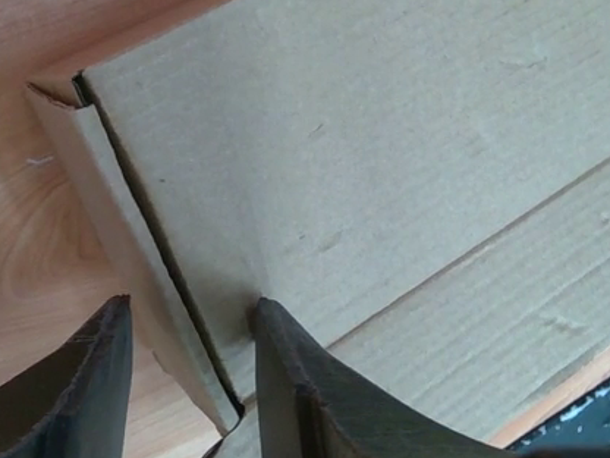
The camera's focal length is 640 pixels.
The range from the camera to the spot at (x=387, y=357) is 16.8 centimeters.
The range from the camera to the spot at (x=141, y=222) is 12.5 centimeters.
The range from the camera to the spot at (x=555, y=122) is 18.1 centimeters.
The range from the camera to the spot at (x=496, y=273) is 18.1 centimeters.
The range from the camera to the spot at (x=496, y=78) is 16.7 centimeters.
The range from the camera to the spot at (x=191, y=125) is 12.5 centimeters.
